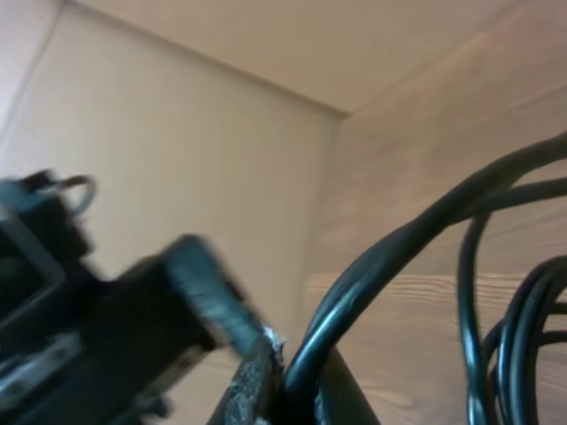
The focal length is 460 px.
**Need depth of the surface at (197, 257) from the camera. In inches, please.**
About 8.4 in

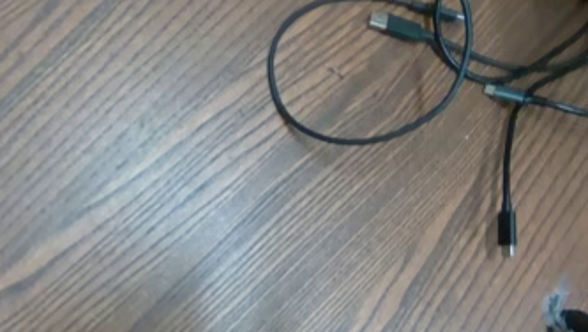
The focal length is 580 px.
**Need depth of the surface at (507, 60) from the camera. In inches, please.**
About 17.1 in

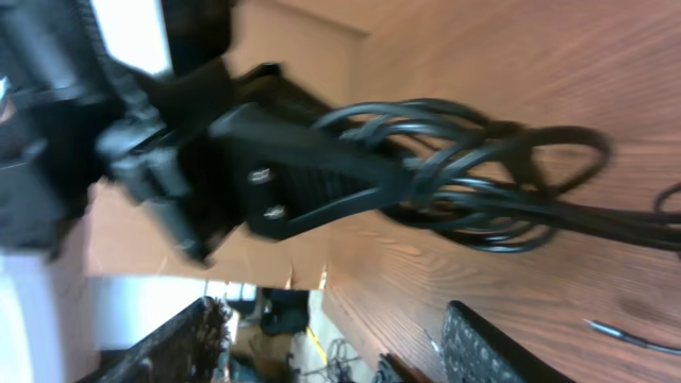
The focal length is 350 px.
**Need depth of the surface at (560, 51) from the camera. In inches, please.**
About 15.6 in

